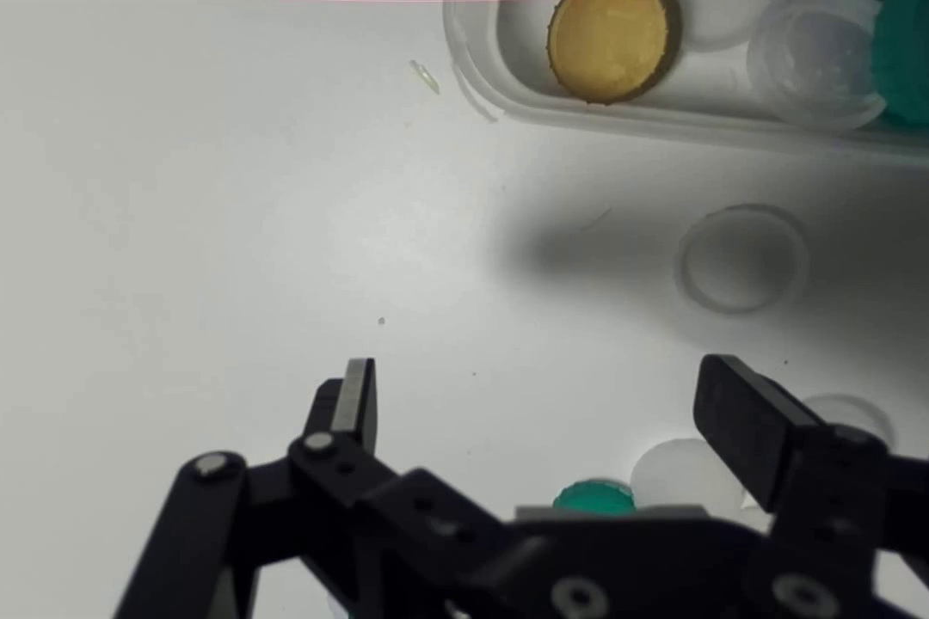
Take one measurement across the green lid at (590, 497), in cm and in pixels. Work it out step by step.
Actual size ≈ 3.0 cm
Opposite edges: (556, 497), (631, 497)
Size in the image = 631 − 556 = 75 px
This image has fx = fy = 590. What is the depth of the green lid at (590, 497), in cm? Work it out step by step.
Depth = focal length × actual size ÷ size in the image = 590 × 3.0 ÷ 75 = 23.6 cm
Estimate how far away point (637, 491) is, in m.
0.237
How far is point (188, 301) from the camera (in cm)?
27.6
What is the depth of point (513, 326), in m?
0.234
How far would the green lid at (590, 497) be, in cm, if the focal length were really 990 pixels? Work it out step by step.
Depth = focal length × actual size ÷ size in the image = 990 × 3.0 ÷ 75 = 39.6 cm
